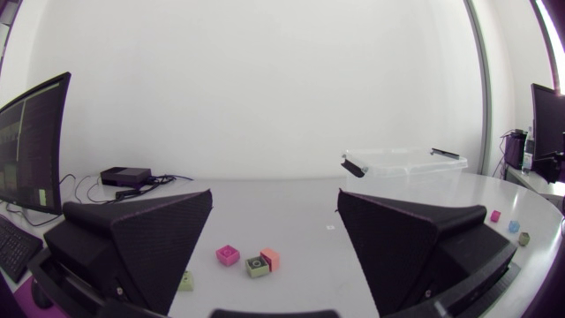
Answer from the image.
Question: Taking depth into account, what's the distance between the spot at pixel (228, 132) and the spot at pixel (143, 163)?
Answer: around 17.8 inches

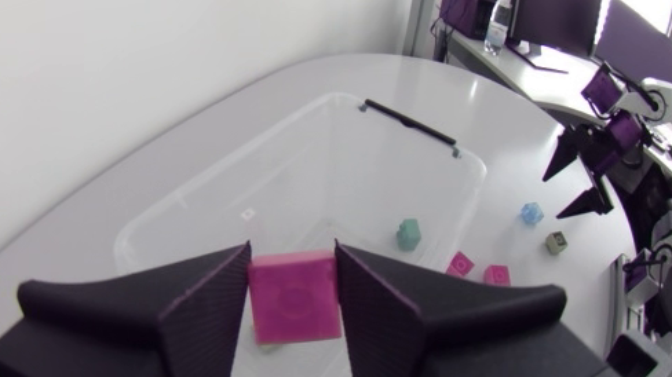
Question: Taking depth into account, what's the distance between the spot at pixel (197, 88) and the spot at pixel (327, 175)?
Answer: around 14.5 inches

